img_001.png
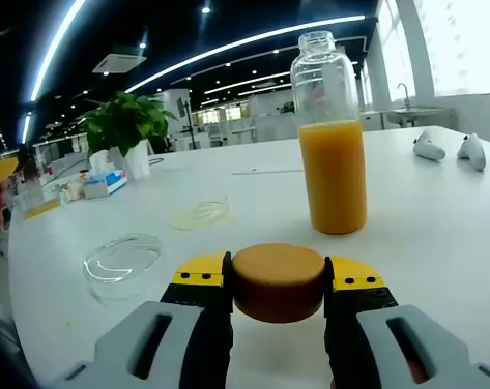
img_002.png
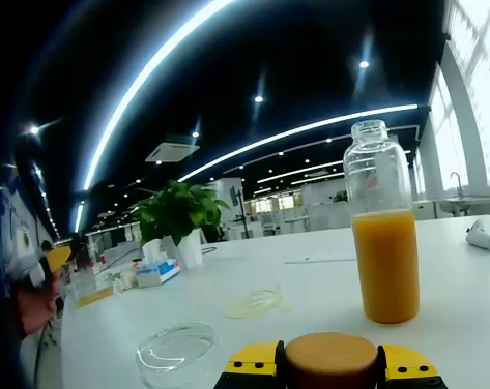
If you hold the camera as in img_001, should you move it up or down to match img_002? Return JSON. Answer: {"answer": "up"}
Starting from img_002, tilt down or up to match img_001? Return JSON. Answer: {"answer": "down"}
